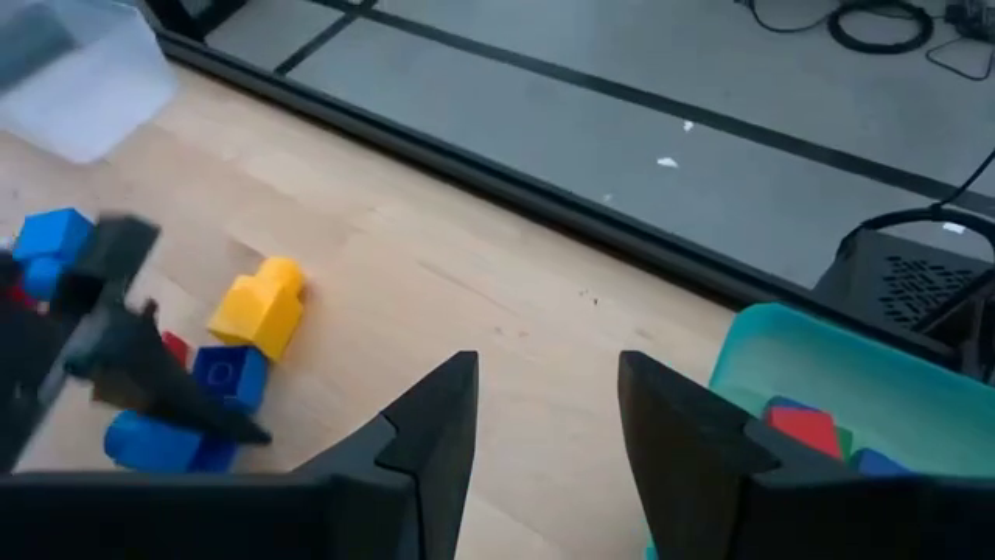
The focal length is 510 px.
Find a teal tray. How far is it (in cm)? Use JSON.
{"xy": [841, 374], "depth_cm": 23.0}
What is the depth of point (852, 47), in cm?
164.3
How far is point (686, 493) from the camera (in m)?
0.074
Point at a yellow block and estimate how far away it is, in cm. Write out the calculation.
Position in the image: (261, 304)
Edges: (242, 344), (289, 258)
Size in the image = √((289 − 242)² + (344 − 258)²) = 98 px
True size ≈ 5.7 cm
Depth = focal length × true size ÷ size in the image = 510 × 5.7 ÷ 98 = 29.7 cm
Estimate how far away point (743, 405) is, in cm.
25.7
